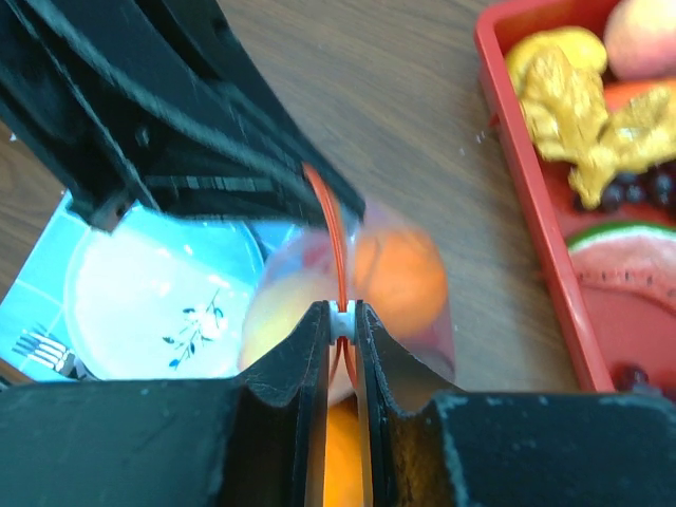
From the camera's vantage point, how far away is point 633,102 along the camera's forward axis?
1.017ft

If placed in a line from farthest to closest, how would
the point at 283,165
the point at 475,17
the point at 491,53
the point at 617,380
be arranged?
the point at 475,17
the point at 617,380
the point at 491,53
the point at 283,165

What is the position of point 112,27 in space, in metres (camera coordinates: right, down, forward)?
(-0.060, -0.059, 0.105)

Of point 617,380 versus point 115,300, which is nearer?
point 617,380

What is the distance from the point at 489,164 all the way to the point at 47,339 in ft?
1.56

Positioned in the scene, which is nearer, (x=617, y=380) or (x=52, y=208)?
(x=617, y=380)

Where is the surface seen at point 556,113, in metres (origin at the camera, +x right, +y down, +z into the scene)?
(0.167, -0.117, 0.329)

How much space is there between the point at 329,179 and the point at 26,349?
43.4cm

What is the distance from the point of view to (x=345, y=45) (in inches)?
16.47

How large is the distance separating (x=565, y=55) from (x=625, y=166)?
0.10 meters

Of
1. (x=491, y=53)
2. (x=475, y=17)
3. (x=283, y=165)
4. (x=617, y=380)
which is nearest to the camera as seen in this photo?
(x=283, y=165)

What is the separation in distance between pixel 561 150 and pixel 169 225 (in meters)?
0.36

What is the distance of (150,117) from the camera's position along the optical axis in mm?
143

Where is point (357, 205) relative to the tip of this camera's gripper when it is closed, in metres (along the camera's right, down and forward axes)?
(0.006, -0.039, 0.012)

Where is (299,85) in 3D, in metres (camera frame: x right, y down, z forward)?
(-0.048, -0.178, 0.420)

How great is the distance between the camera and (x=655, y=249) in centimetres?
33.5

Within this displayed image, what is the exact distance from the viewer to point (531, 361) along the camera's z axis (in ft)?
1.24

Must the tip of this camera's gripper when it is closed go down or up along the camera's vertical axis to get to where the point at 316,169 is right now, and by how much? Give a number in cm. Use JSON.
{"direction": "up", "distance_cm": 5.0}

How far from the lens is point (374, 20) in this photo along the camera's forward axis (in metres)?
0.42

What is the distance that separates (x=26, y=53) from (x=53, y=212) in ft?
1.32

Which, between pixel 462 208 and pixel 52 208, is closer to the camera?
pixel 462 208

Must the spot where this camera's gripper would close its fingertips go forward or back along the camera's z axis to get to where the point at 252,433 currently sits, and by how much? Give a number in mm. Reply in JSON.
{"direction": "back", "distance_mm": 104}

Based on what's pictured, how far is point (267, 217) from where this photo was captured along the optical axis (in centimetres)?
16.9

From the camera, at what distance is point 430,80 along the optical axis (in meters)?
0.41

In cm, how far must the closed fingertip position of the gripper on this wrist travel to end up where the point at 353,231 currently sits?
3.6

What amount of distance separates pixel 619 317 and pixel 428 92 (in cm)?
27.4

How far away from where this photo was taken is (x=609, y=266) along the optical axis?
35.2 cm
